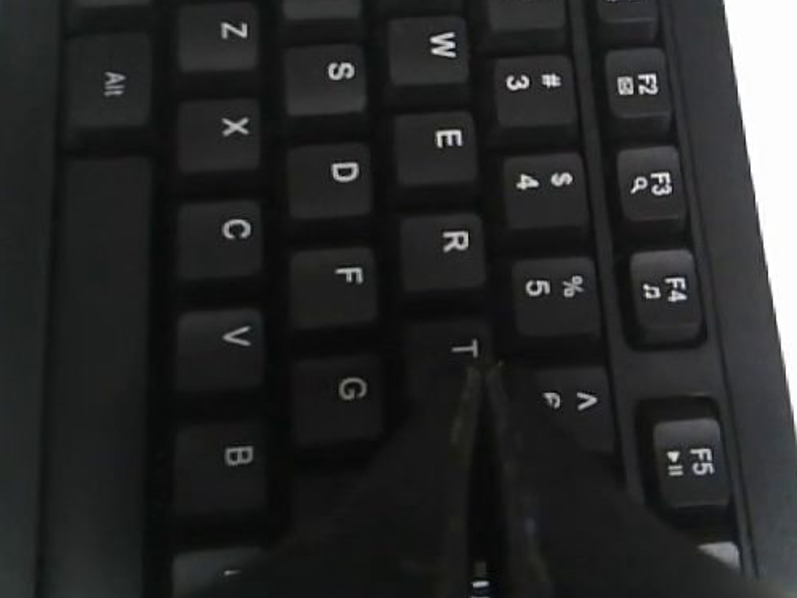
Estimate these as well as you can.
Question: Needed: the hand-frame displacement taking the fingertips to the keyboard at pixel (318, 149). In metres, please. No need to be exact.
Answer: left 0.03 / up 0.04 / forward 0.04

